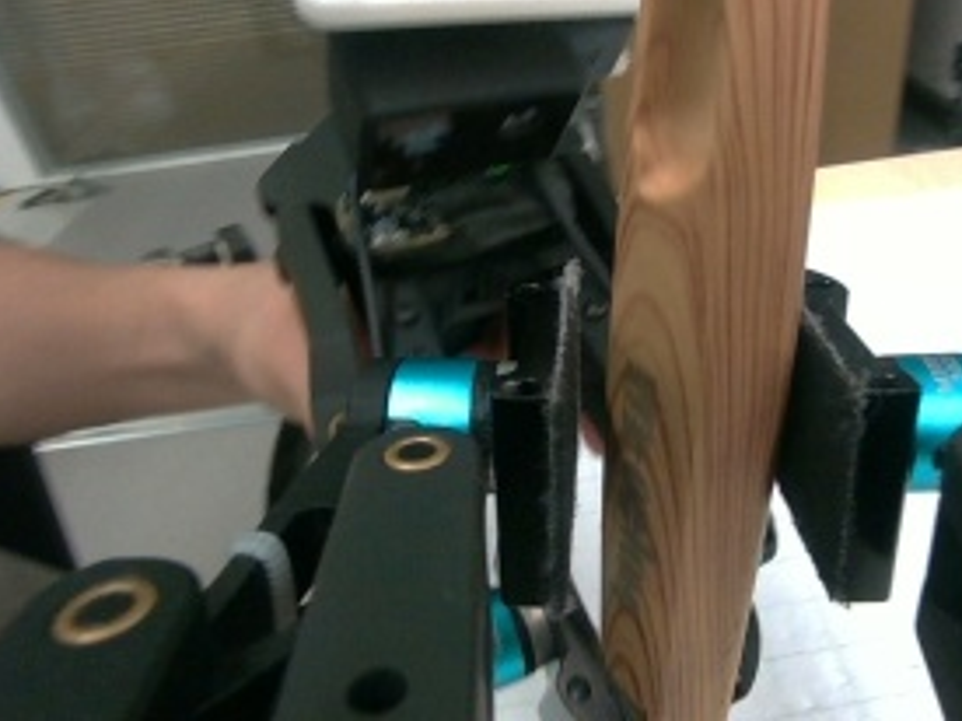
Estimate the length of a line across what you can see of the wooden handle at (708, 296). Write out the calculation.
Real span ≈ 2.0 cm
Edge pixels: (616, 288), (801, 305)
Span in the image = √((801 − 616)² + (305 − 288)²) = 186 px
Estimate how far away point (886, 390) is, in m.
0.072
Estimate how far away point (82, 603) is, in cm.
5.3
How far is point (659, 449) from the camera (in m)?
0.084
